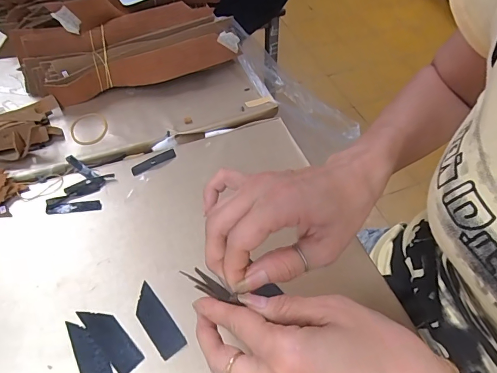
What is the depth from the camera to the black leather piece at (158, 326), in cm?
33.1
